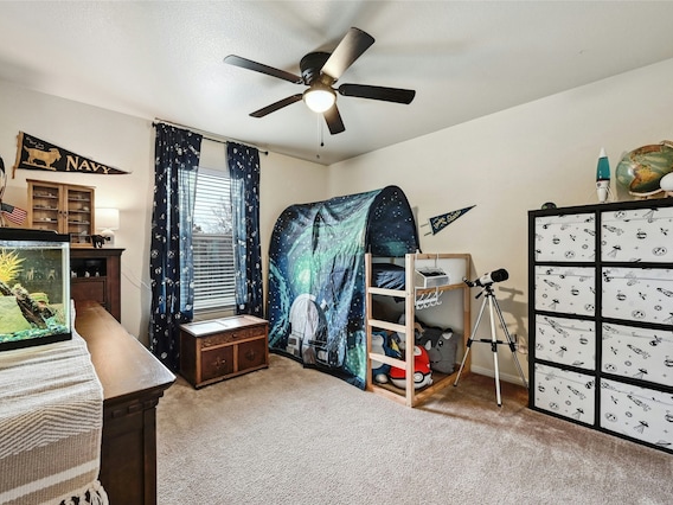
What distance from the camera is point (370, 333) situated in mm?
2865

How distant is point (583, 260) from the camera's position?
7.61ft

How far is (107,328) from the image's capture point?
4.58 feet

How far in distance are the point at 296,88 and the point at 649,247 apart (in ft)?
8.72

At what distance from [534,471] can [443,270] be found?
1.50 meters

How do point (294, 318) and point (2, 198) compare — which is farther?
point (294, 318)

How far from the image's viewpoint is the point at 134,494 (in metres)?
0.84

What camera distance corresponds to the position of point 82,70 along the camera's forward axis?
7.14 feet

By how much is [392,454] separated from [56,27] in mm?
3244

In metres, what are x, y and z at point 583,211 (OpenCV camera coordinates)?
(1.72, -0.29, 2.30)

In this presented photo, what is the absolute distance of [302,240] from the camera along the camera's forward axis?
348 cm

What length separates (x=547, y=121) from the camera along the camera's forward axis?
2.80 meters

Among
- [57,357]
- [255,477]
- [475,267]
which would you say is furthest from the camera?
[475,267]

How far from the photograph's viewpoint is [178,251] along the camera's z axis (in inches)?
122

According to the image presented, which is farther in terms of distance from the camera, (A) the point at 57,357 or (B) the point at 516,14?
(B) the point at 516,14

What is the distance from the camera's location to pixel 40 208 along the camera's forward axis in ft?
7.78

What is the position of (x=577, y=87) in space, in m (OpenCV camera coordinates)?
(1.95, -1.34, 2.66)

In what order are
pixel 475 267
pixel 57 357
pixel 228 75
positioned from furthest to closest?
pixel 475 267 → pixel 228 75 → pixel 57 357

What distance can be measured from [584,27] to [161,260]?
3655 mm

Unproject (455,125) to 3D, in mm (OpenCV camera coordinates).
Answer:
(1226, -1324, 3340)

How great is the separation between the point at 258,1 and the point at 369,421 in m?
2.72

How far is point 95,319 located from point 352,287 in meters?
1.93

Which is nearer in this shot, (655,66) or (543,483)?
(543,483)
